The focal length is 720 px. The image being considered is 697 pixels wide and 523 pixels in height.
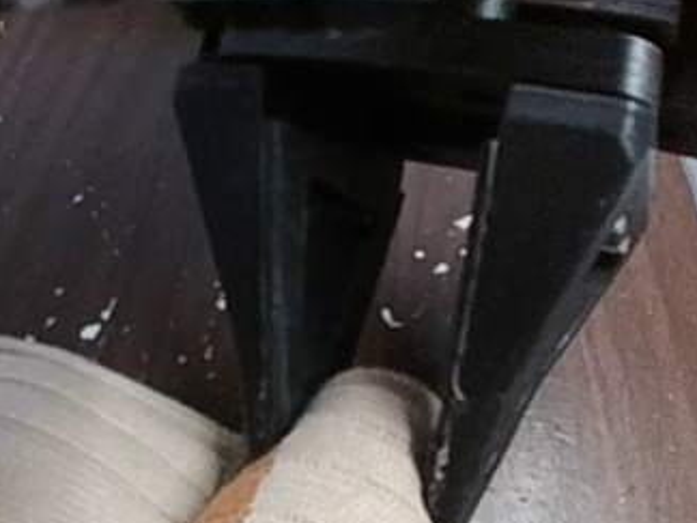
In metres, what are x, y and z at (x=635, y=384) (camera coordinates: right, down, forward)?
(0.077, 0.031, 0.182)

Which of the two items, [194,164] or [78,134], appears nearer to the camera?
[194,164]

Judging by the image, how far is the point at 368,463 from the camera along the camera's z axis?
0.371 ft

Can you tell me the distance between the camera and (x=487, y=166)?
0.099 m

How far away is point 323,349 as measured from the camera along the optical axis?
0.469ft

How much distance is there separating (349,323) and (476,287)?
5.6 cm

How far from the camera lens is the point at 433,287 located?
0.195 m

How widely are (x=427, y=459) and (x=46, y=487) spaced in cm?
6.8

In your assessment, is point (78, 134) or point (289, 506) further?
point (78, 134)

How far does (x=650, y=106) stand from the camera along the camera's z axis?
0.091 metres

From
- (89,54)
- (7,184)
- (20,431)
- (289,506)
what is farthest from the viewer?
(89,54)

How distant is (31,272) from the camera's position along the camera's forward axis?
0.591 feet

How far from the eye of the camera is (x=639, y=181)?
0.097 m

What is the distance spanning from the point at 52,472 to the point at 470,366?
7.7 cm

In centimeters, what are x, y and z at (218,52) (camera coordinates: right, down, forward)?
(-2.2, -3.6, 11.9)

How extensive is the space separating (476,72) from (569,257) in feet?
0.093

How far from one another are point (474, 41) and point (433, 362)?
9.6 centimetres

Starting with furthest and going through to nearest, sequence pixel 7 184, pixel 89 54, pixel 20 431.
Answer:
pixel 89 54 → pixel 7 184 → pixel 20 431

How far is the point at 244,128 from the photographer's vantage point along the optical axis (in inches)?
4.60

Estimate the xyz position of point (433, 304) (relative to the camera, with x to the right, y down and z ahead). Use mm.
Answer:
(22, 11, 190)

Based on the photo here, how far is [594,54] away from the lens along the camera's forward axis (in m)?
0.092

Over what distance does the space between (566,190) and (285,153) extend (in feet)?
0.162

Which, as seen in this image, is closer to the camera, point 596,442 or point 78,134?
point 596,442
